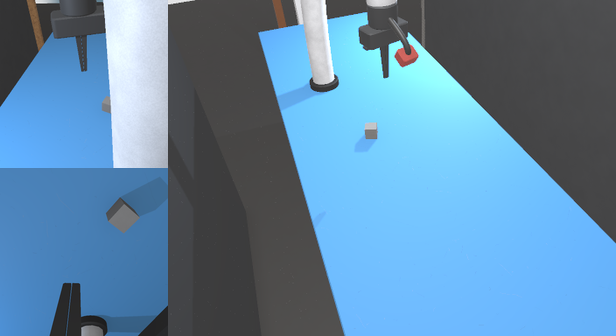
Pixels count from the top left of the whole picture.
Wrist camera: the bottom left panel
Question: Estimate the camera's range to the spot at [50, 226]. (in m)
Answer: 0.253m

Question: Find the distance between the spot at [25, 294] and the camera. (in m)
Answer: 0.349m

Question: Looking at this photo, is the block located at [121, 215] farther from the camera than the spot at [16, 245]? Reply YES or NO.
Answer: NO

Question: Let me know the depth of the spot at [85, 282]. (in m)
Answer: 0.325m

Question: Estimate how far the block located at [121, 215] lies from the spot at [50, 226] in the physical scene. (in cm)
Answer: 11.5cm

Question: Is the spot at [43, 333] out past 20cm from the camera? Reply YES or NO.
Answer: YES

